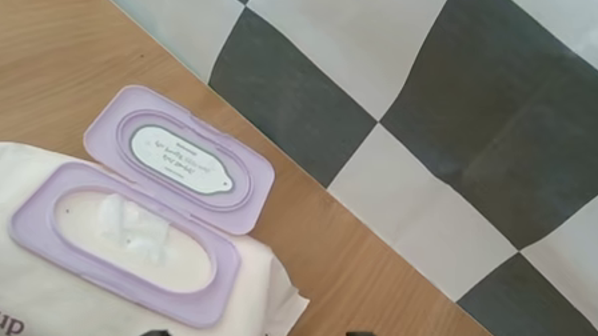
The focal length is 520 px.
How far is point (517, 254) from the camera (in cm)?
41.1
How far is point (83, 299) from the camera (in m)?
0.24
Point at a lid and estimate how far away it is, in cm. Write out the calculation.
Position in the image: (188, 164)
Edges: (102, 112), (261, 208)
Size in the image = √((261 - 102)² + (208 - 112)²) = 186 px
Physical size ≈ 11.0 cm
Distance = focal length · physical size / size in the image = 520 · 11.0 / 186 = 30.8 cm
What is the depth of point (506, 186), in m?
0.38
